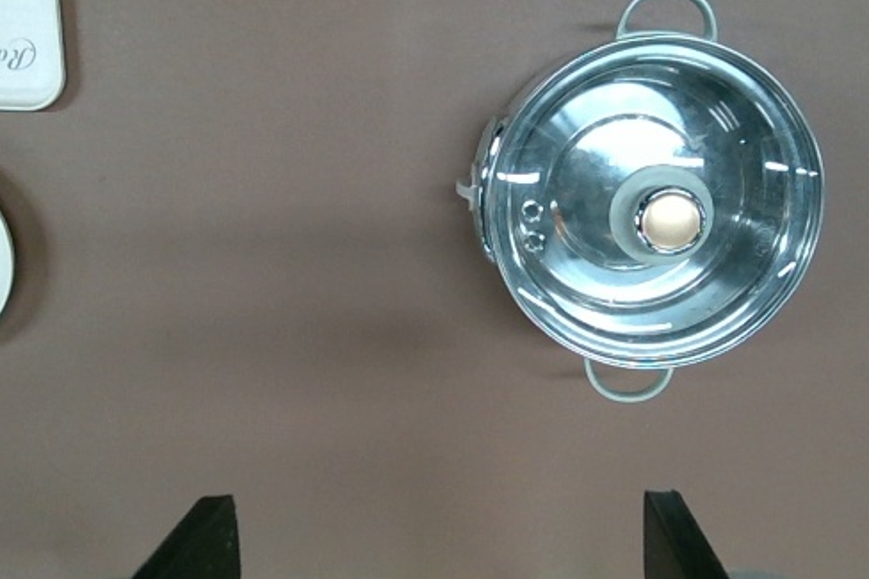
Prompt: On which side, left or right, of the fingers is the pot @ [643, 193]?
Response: Right

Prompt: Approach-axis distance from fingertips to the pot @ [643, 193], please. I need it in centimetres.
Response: 29.9 cm

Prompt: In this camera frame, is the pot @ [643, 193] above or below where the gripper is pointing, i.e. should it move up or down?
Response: Up

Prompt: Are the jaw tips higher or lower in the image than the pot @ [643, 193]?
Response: Lower

